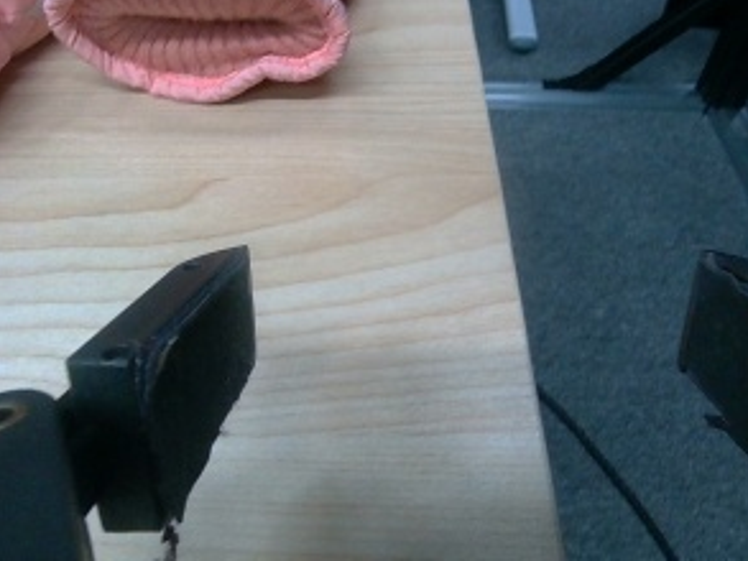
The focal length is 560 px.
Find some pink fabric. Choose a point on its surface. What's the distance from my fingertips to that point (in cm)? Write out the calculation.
Where the fingertips would meet: at (456, 287), depth ≈ 11.2 cm
Pink fabric: at (197, 21), depth ≈ 19.0 cm
Forward = object depth - fingertip depth = 19.0 - 11.2 = 7.8 cm
Right of the fingertips ≈ -8.3 cm
Down from the fingertips ≈ -8.7 cm
Straight-line distance = √(forward² + right² + down²) = √(7.8² + (-8.3)² + (-8.7)²) = 14.3 cm
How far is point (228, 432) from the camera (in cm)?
12.8
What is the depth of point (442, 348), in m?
0.142
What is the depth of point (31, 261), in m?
0.158
